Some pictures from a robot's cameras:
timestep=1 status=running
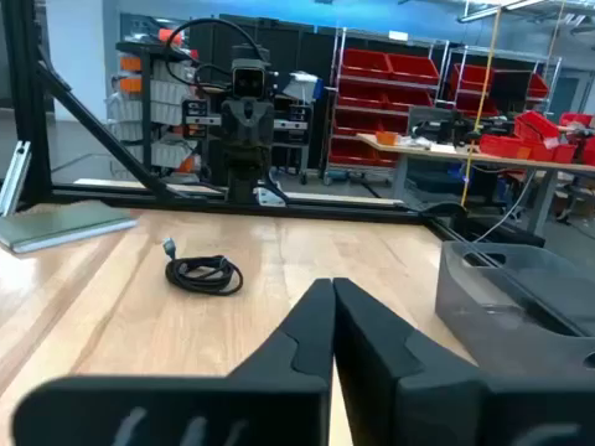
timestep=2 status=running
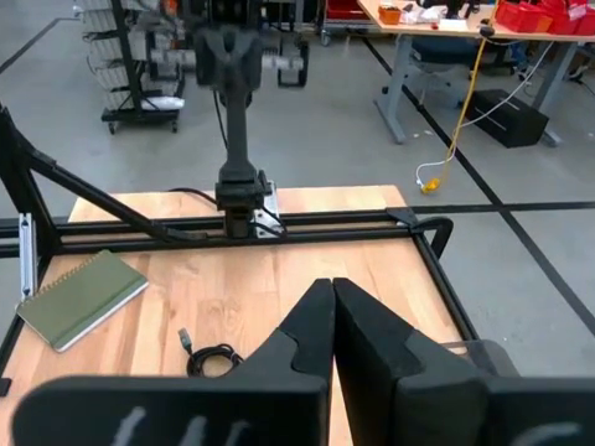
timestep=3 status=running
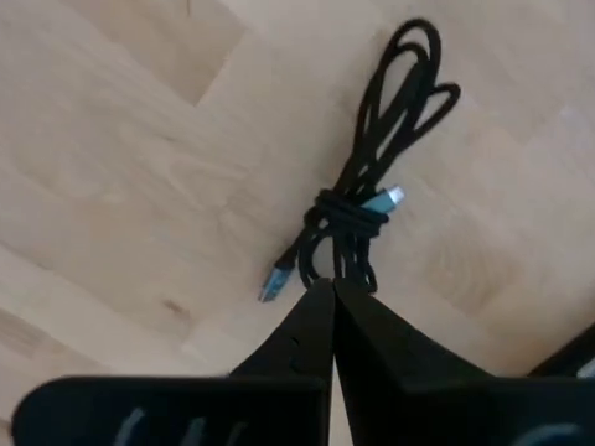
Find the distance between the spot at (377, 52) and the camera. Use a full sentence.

The distance between the lens and the spot at (377, 52) is 0.199 m.

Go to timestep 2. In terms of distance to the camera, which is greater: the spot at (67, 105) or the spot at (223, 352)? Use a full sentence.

Of the spot at (67, 105) and the spot at (223, 352), the more distant from the viewpoint is the spot at (67, 105).

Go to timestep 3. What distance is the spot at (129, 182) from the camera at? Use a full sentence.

The spot at (129, 182) lies at roughly 0.221 m from the camera.

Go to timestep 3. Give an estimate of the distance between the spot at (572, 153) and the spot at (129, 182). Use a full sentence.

distance from the spot at (572, 153) to the spot at (129, 182) is roughly 0.244 m

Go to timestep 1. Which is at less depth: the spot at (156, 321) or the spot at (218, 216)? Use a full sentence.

Of the spot at (156, 321) and the spot at (218, 216), the lower depth value goes to the spot at (156, 321).

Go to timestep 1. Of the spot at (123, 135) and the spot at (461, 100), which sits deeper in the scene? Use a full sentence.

Between the spot at (123, 135) and the spot at (461, 100), the one lying at greater depth is the spot at (461, 100).

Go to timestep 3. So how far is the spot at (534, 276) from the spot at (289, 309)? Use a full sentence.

The estimated distance from the spot at (289, 309) to the spot at (534, 276) is 0.154 m.

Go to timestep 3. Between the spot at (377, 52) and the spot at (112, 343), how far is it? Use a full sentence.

The vector from the spot at (112, 343) to the spot at (377, 52) has a length of 0.240 m.

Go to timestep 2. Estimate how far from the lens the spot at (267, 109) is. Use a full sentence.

The spot at (267, 109) lies at roughly 3.124 m from the camera.

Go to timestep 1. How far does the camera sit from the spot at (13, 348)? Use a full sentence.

The image puts the spot at (13, 348) at a depth of 0.341 m.

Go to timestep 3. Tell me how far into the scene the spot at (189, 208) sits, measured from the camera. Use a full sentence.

The z-distance from the camera to the spot at (189, 208) is 0.227 m.

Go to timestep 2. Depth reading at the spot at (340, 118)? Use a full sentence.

From where the picture was taken, the spot at (340, 118) is about 3.097 m away.

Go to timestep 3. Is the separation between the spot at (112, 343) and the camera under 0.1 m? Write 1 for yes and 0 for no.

0

